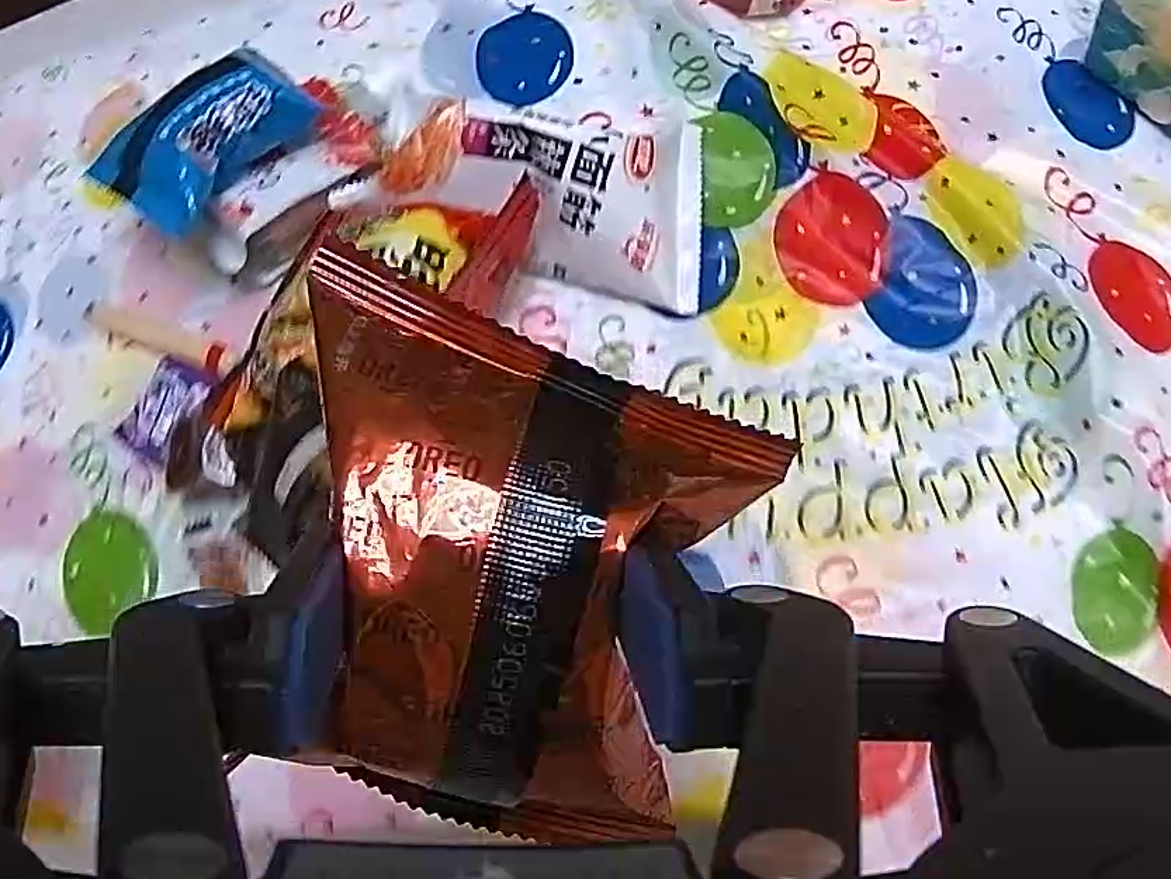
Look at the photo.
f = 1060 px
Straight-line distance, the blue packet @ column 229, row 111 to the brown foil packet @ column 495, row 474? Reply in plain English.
Approximately 27.9 centimetres.
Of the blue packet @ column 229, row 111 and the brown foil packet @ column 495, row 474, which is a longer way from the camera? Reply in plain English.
It would be the blue packet.
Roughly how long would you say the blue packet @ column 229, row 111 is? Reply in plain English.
Somewhere around 7.7 centimetres.
